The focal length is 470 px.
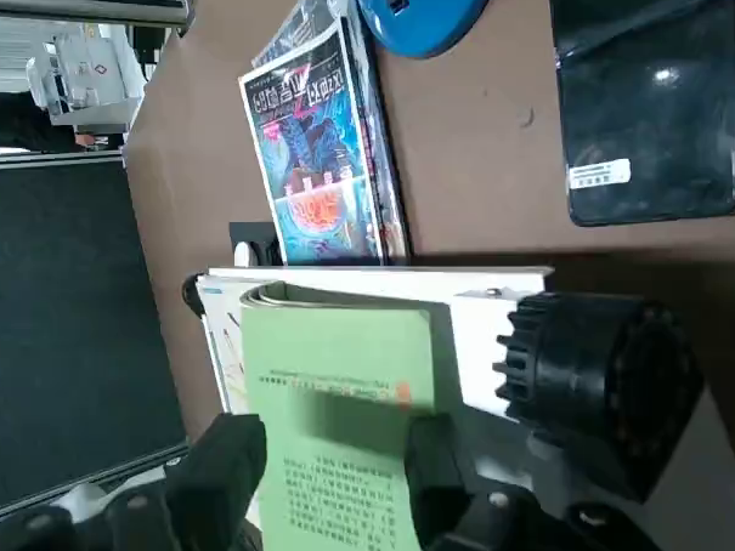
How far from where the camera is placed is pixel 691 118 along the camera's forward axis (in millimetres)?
188

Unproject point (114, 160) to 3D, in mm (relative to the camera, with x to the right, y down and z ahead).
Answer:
(-958, -435, 1772)

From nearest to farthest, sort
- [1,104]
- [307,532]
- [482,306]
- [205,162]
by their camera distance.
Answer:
[482,306], [307,532], [205,162], [1,104]

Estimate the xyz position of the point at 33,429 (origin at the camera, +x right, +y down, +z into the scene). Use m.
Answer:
(-1.177, 0.542, 1.622)

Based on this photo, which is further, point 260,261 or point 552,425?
point 260,261

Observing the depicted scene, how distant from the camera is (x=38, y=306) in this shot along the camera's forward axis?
5.365 feet

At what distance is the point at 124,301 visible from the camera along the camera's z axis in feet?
5.806

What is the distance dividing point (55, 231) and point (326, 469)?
1864 mm

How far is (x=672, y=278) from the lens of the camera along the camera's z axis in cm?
21.2

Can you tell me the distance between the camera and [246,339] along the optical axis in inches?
8.13

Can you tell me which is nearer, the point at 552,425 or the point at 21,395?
the point at 552,425

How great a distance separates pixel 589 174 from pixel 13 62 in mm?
3876

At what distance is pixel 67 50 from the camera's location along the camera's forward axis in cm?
135.6

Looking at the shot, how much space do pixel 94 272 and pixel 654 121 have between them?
1.901 metres

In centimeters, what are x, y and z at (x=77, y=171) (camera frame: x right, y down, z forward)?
(-106.6, -38.2, 171.2)

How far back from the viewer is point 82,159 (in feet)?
5.649

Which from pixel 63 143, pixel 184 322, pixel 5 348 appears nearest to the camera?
pixel 184 322

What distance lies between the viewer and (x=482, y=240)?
0.307 metres

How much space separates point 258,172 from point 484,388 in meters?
0.537

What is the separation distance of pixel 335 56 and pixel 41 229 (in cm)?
169.6

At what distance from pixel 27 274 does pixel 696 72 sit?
76.87 inches

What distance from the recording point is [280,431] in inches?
7.87

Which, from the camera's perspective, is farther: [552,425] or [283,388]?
[283,388]
